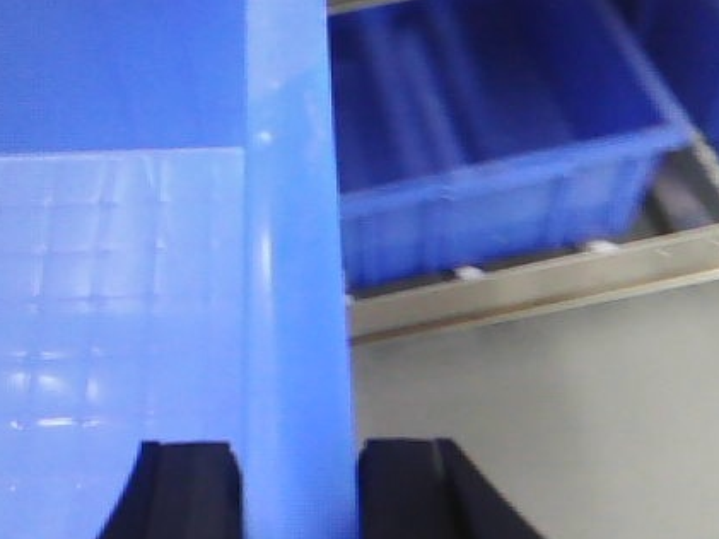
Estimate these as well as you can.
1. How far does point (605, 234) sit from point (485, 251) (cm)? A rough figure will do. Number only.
15
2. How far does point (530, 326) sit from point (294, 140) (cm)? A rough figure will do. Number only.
113
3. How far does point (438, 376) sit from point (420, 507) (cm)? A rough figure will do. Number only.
114
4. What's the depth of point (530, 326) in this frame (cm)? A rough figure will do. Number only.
127
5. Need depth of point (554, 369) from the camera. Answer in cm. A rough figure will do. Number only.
123
